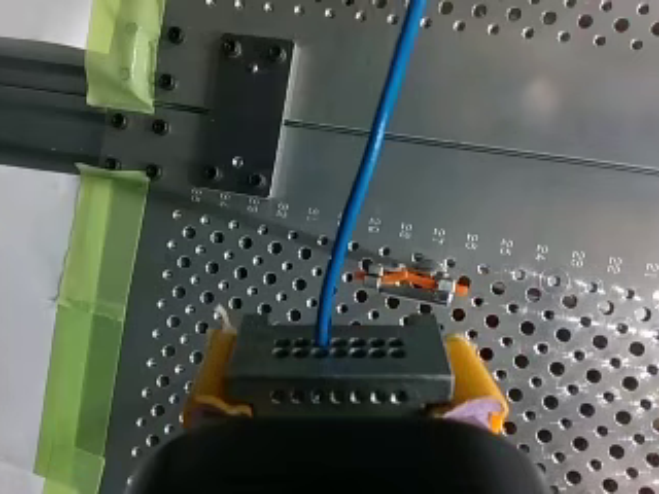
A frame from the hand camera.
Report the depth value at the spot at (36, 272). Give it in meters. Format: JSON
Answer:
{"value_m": 0.433}
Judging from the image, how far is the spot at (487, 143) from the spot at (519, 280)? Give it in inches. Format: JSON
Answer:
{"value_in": 3.3}
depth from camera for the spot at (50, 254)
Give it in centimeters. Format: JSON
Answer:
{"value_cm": 43.1}
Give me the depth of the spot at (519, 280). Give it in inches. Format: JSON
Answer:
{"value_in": 14.4}
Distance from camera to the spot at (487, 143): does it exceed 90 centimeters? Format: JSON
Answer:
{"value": false}
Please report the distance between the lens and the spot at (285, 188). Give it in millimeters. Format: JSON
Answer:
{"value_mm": 397}
